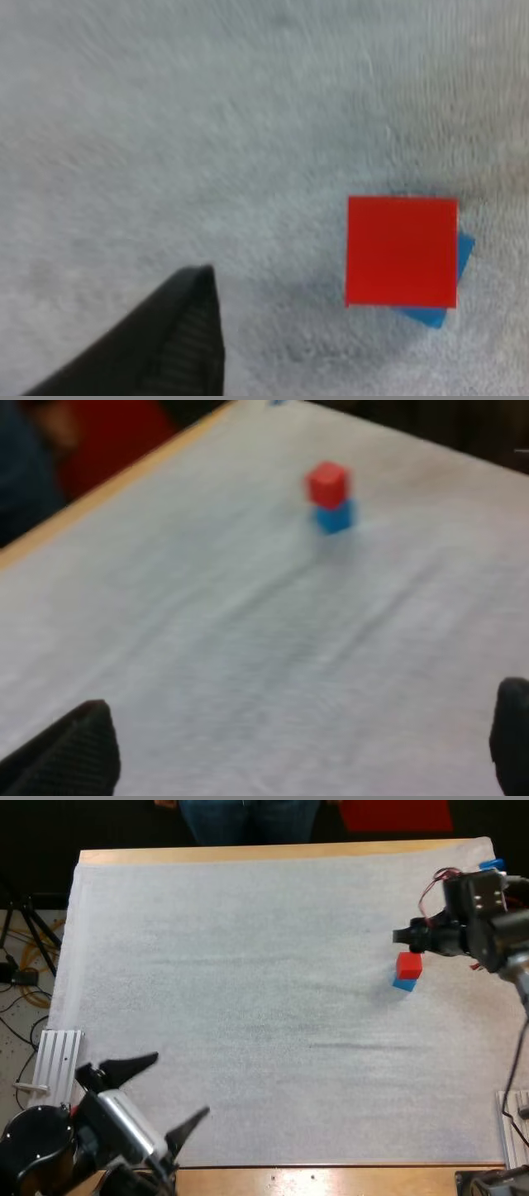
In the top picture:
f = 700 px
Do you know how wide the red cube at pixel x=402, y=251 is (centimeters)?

about 3.9 cm

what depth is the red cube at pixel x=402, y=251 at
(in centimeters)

about 24.9 cm

